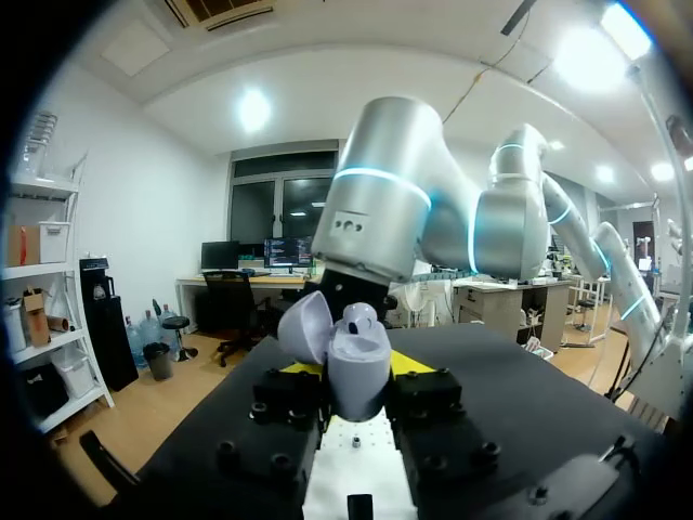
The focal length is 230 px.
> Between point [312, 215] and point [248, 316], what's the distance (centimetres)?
168.1
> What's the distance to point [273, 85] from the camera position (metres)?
1.441
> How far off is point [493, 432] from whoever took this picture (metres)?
0.200
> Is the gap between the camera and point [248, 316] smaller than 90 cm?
no
